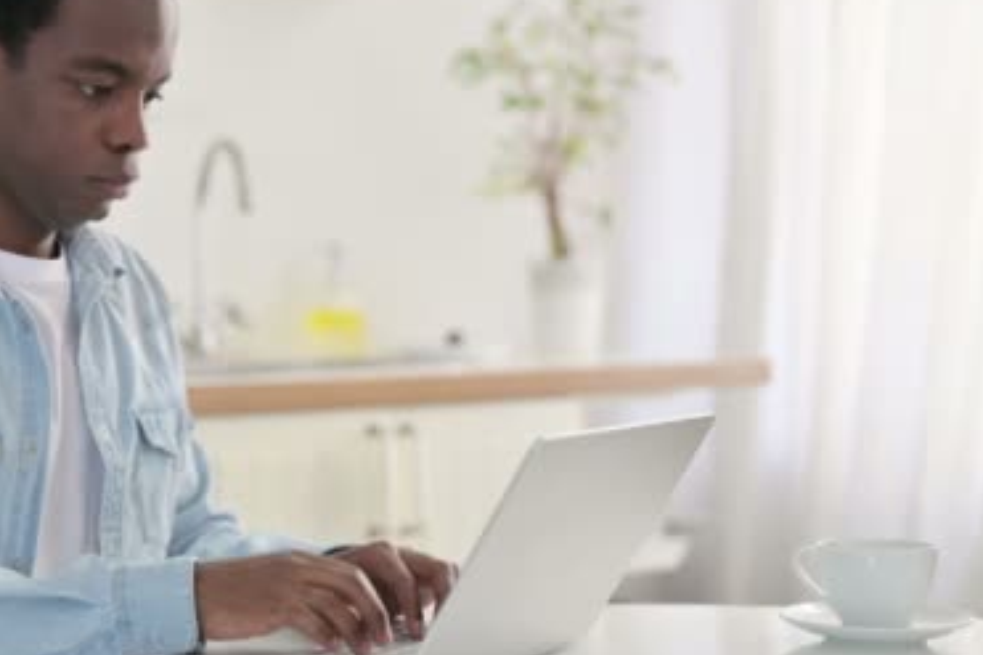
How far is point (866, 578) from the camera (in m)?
1.561
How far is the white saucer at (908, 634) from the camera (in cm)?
155.6
